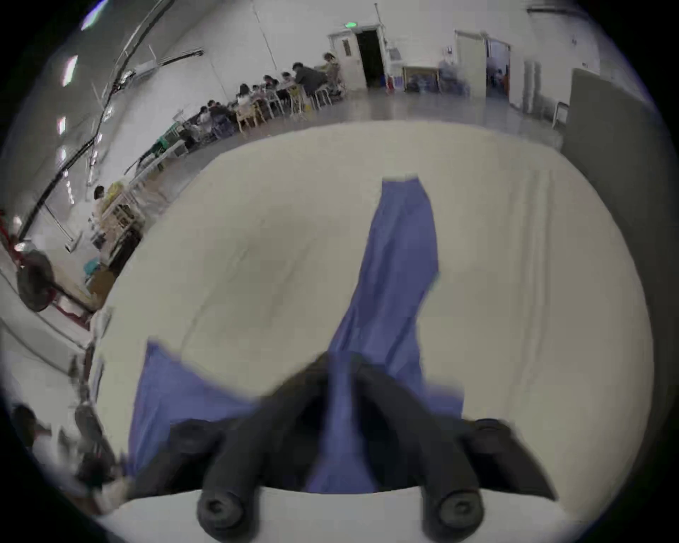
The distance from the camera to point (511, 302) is 21.6 centimetres.
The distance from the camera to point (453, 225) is 31.3 centimetres.
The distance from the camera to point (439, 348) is 21.2 centimetres.
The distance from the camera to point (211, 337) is 28.1 centimetres.
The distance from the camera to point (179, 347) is 28.0 centimetres.
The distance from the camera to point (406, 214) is 25.8 centimetres.
